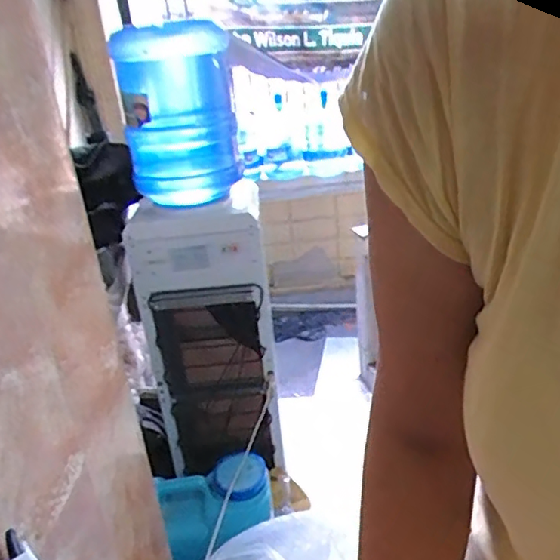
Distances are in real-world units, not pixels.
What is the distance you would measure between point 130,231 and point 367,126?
1.067 m

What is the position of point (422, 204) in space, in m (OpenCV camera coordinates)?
(0.067, -0.036, 0.263)

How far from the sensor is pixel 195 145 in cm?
120.4

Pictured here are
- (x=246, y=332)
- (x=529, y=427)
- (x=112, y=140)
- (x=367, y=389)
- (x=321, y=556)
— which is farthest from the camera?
(x=367, y=389)

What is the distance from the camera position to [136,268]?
1290 millimetres

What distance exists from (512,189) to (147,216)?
1.194 meters

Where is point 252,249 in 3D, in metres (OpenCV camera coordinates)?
(-0.063, -0.070, 1.274)

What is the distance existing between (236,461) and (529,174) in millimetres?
1144

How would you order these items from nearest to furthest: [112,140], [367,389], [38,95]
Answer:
[38,95], [112,140], [367,389]

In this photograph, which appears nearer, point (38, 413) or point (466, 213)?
point (466, 213)

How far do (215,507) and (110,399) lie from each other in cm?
46.7

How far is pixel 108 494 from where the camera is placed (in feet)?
2.824

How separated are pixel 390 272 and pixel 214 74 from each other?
37.84 inches

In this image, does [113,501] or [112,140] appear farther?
[112,140]

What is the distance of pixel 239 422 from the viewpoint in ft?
5.543

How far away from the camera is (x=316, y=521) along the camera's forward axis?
103.7 cm

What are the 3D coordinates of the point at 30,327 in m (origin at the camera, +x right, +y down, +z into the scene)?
(-0.294, 0.056, 0.659)

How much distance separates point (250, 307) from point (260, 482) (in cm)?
39.8

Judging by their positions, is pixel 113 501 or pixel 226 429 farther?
pixel 226 429

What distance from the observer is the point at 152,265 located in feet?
4.199

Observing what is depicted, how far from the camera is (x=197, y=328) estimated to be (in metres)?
1.593

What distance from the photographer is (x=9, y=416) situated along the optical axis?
60.3 centimetres

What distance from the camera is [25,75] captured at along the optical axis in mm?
710
